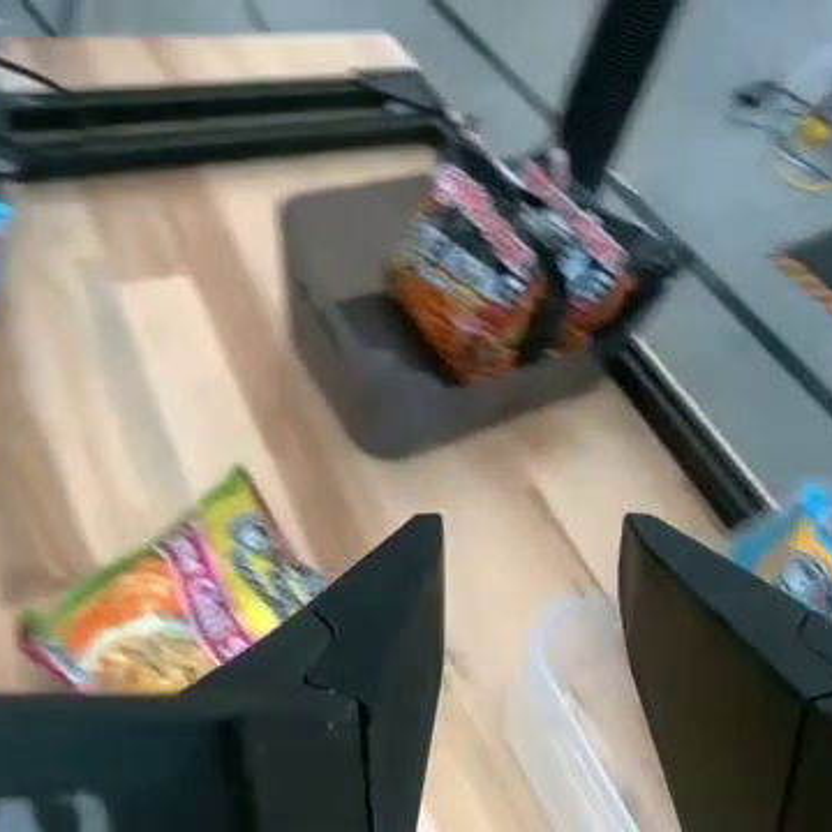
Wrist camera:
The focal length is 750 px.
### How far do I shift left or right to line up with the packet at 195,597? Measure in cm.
11.8 cm to the left

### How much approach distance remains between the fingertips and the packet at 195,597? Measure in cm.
about 15.6 cm

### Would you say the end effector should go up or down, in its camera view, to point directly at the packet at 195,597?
down

